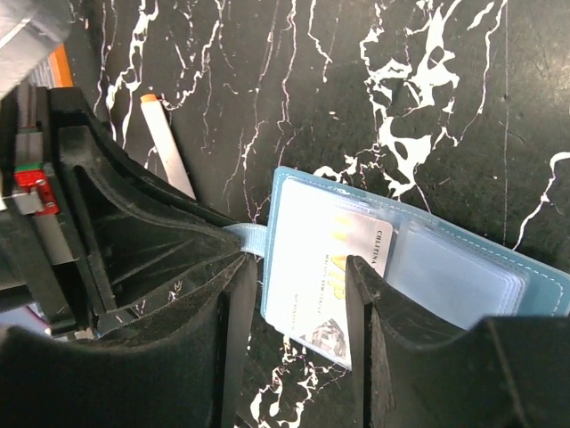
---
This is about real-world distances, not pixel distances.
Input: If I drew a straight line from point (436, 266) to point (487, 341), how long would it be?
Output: About 14.3 centimeters
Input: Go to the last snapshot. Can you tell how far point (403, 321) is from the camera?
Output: About 7.9 centimeters
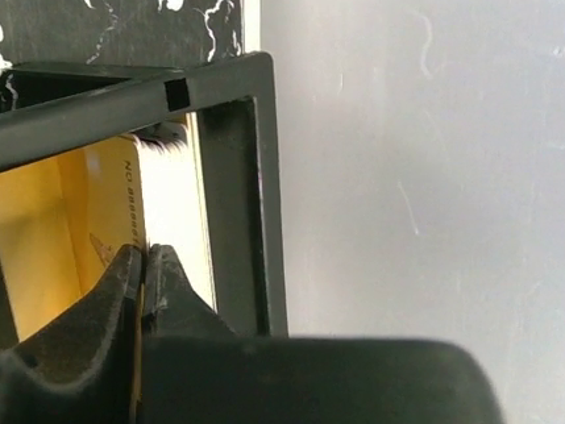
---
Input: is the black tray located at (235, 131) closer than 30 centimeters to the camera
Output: Yes
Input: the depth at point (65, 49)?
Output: About 18.4 centimeters
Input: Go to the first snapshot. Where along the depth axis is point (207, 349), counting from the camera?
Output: About 8.4 centimeters
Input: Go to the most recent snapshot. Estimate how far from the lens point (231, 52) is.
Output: About 24.7 centimeters
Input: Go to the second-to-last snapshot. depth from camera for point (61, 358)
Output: About 4.3 centimeters
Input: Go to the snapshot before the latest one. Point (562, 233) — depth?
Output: About 14.5 centimeters
